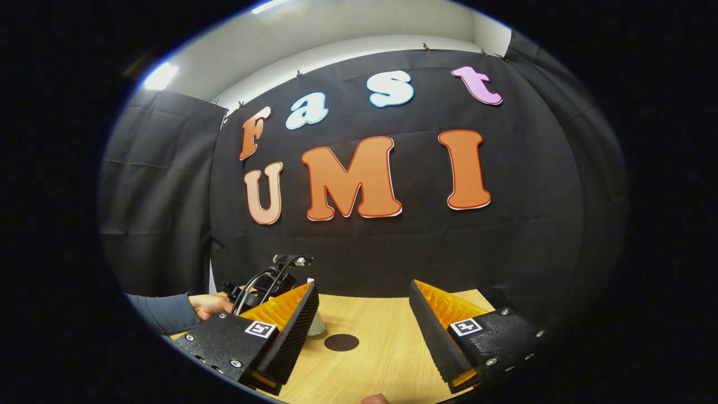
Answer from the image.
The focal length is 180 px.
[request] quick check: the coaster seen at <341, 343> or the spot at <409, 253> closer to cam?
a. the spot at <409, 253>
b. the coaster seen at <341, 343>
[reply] b.
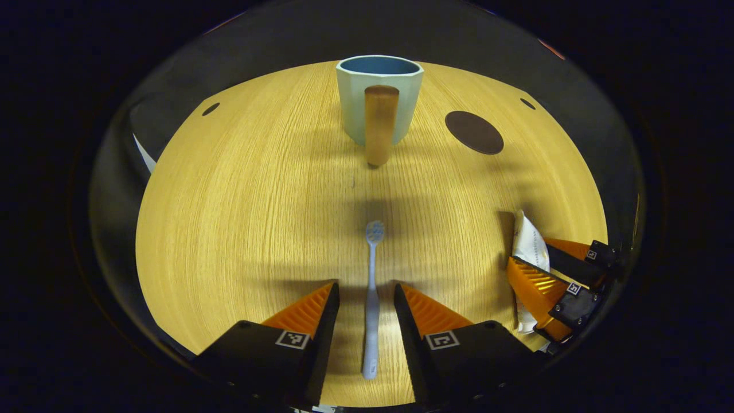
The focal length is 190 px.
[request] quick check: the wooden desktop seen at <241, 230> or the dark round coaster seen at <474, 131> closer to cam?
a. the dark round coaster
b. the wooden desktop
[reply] b.
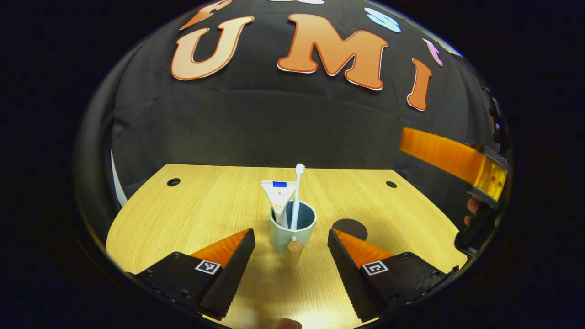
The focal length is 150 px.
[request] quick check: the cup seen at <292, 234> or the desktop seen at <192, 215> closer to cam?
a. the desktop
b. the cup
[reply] b.
